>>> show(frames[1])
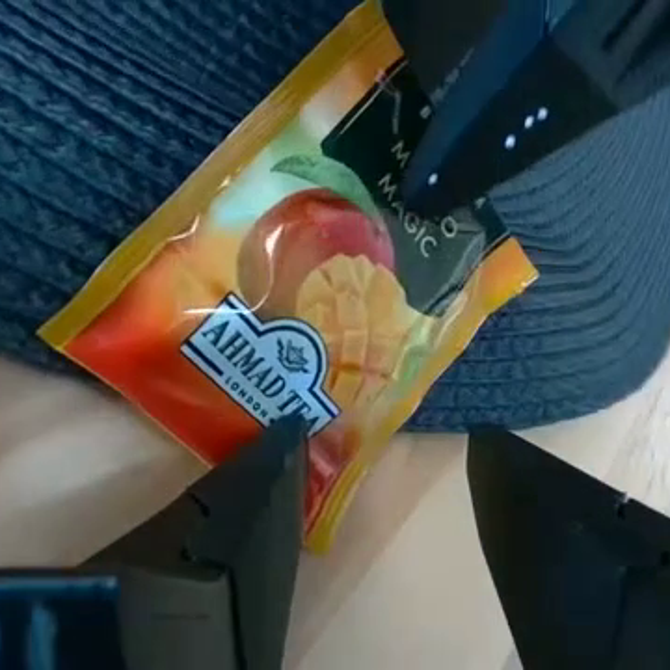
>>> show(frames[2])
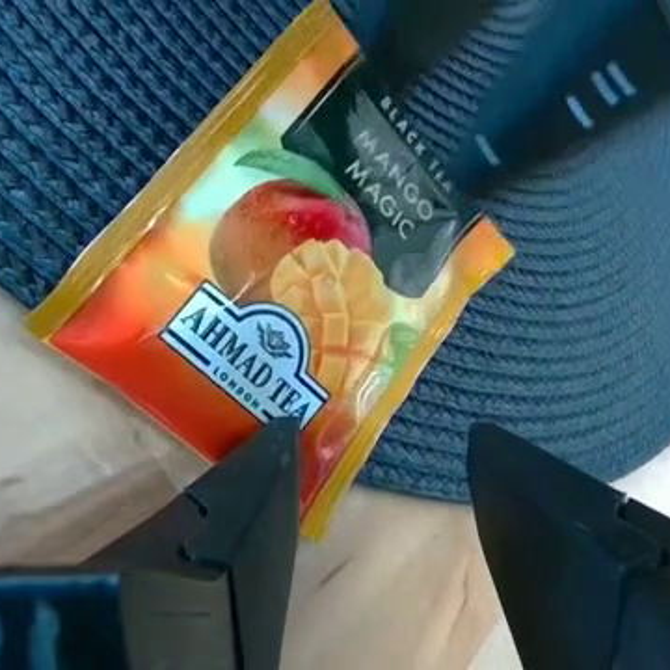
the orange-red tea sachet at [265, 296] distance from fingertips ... 0.04 m.
